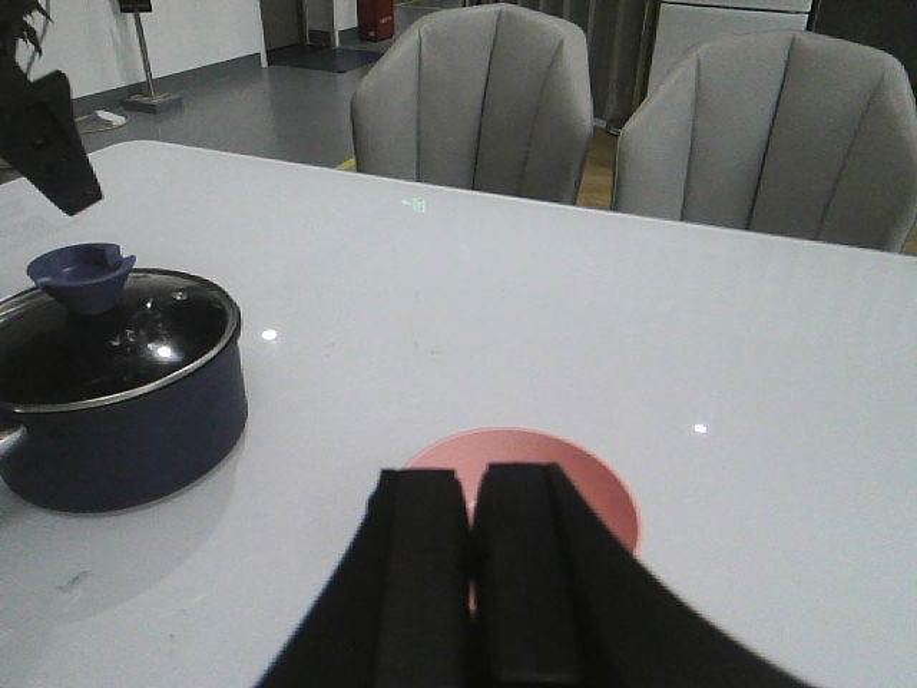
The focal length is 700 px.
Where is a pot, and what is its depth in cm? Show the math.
Location: (122, 387)
Edges: (123, 258), (123, 508)
Size in pixels = 508 - 258 = 250 px
True size ≈ 15.3 cm
Distance = focal length * true size / size in pixels = 700 * 15.3 / 250 = 42.8 cm
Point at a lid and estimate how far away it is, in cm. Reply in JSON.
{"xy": [65, 359], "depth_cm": 41.2}
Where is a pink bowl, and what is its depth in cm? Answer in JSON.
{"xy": [466, 452], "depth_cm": 41.5}
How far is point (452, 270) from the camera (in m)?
0.74
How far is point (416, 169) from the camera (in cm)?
143.1
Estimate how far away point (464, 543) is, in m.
0.09
